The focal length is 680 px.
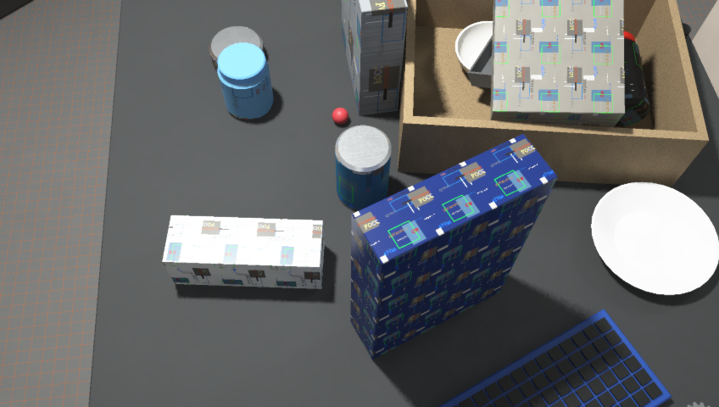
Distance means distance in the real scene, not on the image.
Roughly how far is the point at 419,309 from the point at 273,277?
206 mm

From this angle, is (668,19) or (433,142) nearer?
(433,142)

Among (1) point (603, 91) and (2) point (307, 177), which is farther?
(2) point (307, 177)

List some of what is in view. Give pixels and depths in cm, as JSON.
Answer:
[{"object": "ball", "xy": [340, 115], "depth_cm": 102.1}, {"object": "box", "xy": [443, 243], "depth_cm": 64.4}, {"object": "jar", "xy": [245, 80], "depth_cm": 96.2}, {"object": "plate", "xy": [655, 238], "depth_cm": 94.7}]

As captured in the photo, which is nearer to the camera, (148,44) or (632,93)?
(632,93)

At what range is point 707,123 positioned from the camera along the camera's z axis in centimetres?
105.2

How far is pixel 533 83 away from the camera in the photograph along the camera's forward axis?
2.900ft

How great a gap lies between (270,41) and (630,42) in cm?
56.8

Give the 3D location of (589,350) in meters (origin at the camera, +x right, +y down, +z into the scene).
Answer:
(0.289, 0.185, 0.854)

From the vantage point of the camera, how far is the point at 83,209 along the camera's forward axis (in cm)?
179.8

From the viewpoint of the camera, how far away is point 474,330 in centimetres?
88.2

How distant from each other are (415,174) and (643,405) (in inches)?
16.77

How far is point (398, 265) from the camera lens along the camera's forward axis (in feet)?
2.067

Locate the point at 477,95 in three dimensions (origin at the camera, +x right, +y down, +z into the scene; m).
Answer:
(0.186, -0.170, 1.069)

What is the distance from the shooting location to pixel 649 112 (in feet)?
3.468

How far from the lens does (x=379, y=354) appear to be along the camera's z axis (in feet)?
2.802

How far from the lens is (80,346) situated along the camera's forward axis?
1.616 meters

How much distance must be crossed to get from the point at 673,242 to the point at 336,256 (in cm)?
46.9
